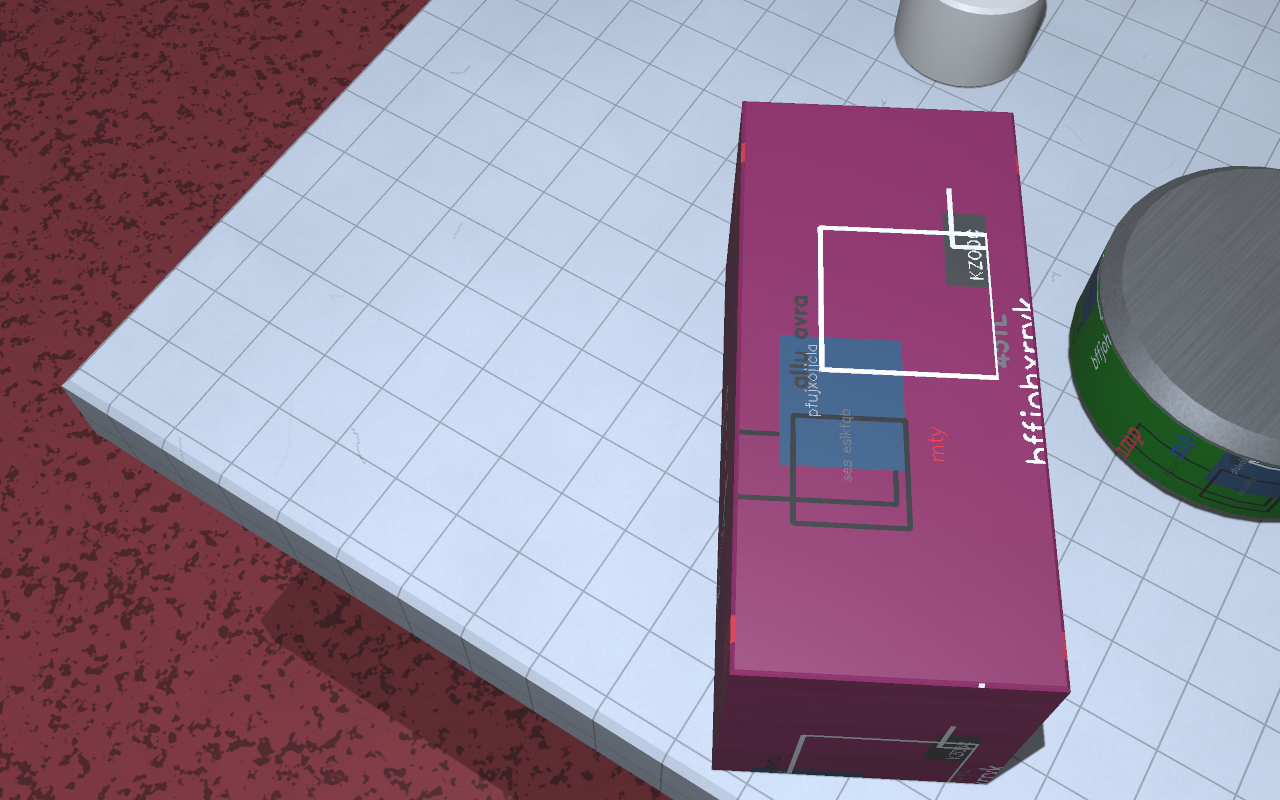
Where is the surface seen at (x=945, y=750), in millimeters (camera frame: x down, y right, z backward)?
(71, 62, -283)

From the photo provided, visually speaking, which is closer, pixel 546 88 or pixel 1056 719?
pixel 1056 719

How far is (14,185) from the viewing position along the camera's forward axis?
1525mm

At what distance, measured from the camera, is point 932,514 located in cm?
26.2

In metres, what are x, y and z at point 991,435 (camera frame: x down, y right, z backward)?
(0.007, 0.068, -0.270)

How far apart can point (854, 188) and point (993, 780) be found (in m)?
0.13

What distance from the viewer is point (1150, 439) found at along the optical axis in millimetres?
327

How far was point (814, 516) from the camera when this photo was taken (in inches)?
10.29

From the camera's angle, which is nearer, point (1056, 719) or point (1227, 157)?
point (1056, 719)

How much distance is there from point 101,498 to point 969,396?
1.22m

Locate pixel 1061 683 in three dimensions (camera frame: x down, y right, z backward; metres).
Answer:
(0.050, 0.074, -0.246)

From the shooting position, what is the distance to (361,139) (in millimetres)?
393

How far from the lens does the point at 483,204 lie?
0.38 m

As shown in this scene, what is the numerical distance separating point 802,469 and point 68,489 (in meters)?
1.23

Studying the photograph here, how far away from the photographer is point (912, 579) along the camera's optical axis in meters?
0.26

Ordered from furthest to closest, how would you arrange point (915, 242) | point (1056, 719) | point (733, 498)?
point (1056, 719) → point (915, 242) → point (733, 498)

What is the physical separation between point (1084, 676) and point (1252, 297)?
3.82 inches

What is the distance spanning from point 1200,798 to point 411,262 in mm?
232

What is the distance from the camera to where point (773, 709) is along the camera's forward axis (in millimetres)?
264

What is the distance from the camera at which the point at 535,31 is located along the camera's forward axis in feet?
1.35

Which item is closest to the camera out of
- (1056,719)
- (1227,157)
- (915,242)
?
(915,242)

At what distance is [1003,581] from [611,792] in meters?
1.01
